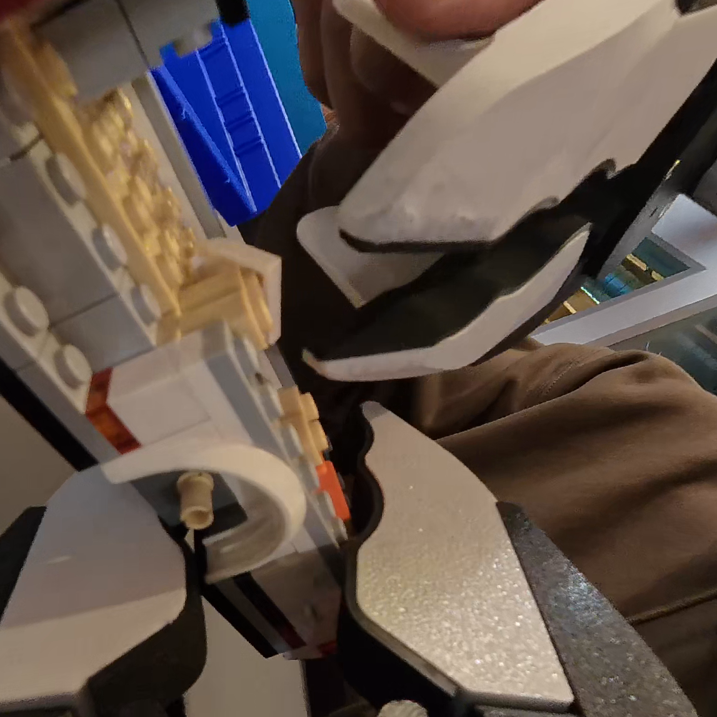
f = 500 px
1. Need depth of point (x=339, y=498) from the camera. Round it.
It's roughly 9 cm from the lens.
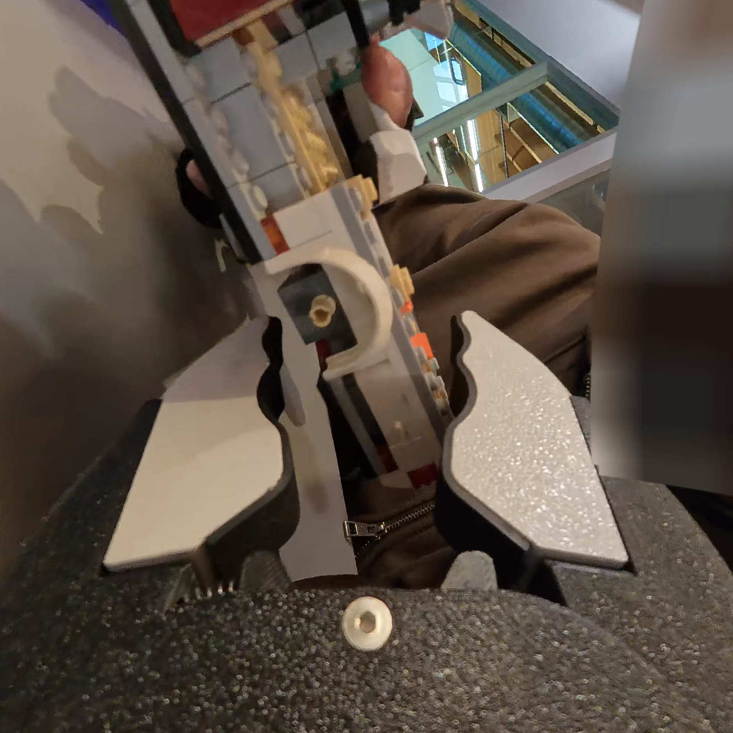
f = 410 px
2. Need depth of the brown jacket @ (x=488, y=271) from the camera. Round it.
It's roughly 34 cm from the lens.
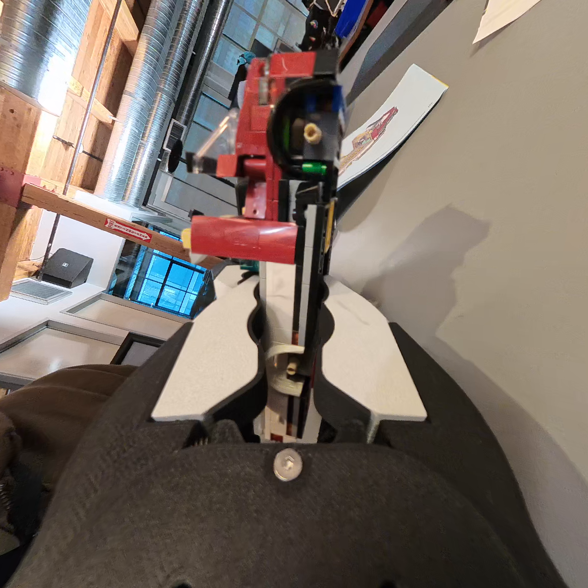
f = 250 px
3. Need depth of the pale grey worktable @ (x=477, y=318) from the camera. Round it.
It's roughly 13 cm from the lens.
